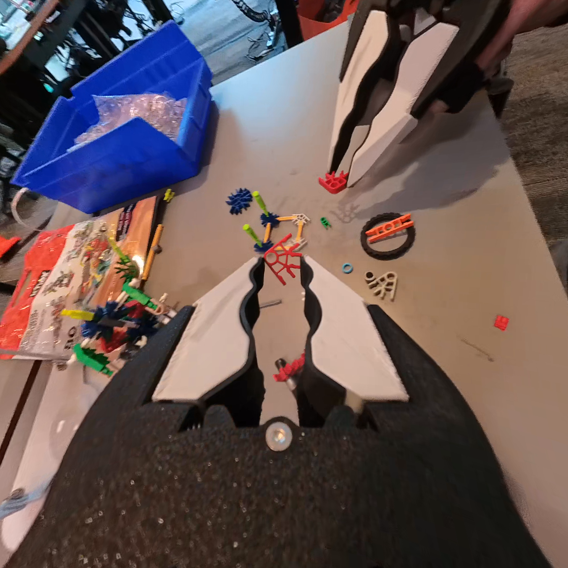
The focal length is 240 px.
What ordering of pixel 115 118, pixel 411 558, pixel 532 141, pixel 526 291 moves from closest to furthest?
pixel 411 558
pixel 526 291
pixel 115 118
pixel 532 141

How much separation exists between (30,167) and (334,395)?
0.58 meters

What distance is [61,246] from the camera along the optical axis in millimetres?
447

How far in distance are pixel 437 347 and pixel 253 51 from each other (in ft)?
8.60

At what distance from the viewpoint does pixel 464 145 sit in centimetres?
22.0

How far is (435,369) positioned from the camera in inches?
2.76

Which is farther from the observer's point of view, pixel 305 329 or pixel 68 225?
pixel 68 225

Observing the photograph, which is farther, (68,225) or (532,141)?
(532,141)

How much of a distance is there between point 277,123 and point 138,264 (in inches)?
10.79

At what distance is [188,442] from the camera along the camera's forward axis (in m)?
0.05

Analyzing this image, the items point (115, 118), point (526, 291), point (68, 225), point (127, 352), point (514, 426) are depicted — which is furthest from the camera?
point (68, 225)

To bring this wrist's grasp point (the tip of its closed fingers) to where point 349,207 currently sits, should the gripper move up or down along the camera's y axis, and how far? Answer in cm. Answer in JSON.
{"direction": "up", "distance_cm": 6.3}

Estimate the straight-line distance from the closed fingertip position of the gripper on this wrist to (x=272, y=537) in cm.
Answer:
12.6

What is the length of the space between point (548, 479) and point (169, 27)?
62.2cm

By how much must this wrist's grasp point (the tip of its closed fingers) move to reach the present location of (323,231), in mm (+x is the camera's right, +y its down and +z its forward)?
(41, -38, 93)

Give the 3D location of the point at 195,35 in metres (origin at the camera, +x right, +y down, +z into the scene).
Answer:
(-0.945, -2.647, 2.534)

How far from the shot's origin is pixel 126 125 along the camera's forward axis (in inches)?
11.05

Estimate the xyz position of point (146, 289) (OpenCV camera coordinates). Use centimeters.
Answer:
(-18.3, 0.8, 31.7)

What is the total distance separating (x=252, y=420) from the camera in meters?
0.20

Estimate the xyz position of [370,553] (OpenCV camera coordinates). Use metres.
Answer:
(0.014, 0.042, 0.037)

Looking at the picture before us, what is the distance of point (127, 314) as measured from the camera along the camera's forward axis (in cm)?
22.8

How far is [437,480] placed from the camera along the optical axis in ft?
0.15

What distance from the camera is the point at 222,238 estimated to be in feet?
0.98

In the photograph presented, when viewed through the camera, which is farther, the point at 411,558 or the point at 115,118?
the point at 115,118

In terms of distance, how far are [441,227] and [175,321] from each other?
217 millimetres

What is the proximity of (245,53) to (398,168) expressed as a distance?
252.4 cm

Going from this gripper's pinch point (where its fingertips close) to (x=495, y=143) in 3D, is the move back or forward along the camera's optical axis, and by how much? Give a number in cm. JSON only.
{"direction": "forward", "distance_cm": 5.8}
